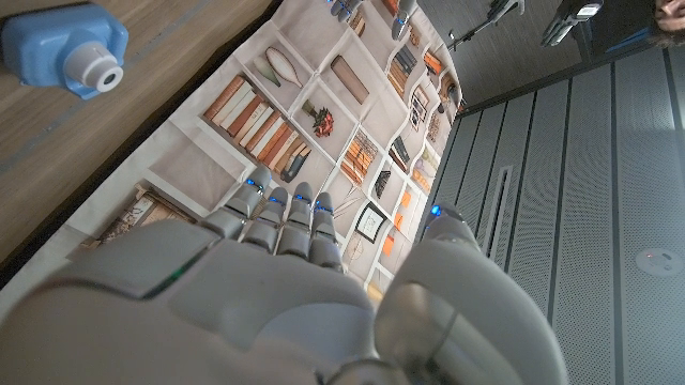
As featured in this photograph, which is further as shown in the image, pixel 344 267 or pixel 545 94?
pixel 545 94

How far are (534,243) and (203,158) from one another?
5.195 ft

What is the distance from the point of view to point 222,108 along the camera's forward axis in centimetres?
56.3

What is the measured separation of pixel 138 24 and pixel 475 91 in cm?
257.8

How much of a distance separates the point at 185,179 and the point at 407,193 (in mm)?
735

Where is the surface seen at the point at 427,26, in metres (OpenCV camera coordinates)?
(0.399, -0.708, 1.057)

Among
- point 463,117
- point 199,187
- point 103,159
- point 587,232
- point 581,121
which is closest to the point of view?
point 103,159

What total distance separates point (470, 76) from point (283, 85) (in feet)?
6.98

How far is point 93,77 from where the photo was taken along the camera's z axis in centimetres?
20.1

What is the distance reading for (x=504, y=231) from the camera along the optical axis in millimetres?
1429

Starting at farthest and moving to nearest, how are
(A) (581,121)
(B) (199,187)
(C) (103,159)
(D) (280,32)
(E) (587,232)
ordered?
(A) (581,121)
(E) (587,232)
(D) (280,32)
(B) (199,187)
(C) (103,159)

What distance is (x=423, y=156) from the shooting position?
1.00 metres

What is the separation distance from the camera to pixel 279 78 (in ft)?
2.16

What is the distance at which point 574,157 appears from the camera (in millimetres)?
1402

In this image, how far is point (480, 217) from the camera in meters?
1.61

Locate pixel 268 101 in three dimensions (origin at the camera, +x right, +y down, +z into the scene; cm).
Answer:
(-18.3, -23.5, 62.2)

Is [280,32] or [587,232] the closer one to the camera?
[280,32]

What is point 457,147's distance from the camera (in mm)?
2179

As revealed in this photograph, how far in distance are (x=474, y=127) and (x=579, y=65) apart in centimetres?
72.8

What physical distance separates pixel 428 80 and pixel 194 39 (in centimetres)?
93.6

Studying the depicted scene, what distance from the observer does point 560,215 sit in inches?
50.14

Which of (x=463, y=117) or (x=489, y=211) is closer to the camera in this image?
(x=489, y=211)

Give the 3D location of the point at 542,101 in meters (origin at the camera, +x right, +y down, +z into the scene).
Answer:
(1.541, -0.678, 1.792)
